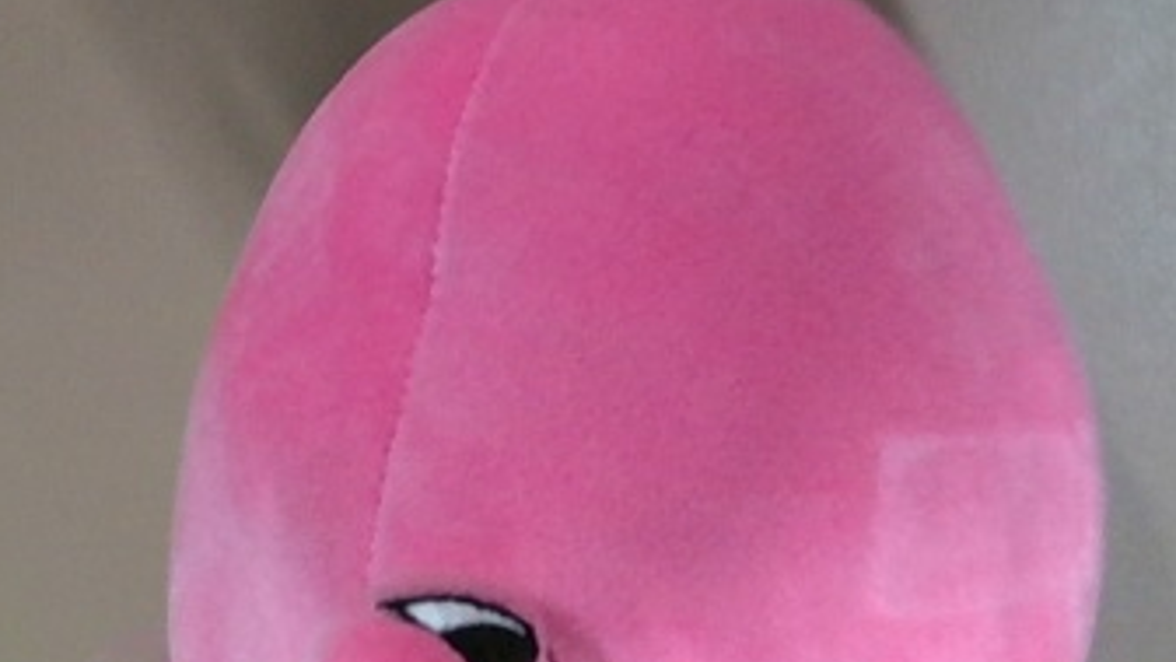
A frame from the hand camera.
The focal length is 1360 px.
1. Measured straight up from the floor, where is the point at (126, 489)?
0.0 centimetres
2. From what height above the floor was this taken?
33.3 centimetres
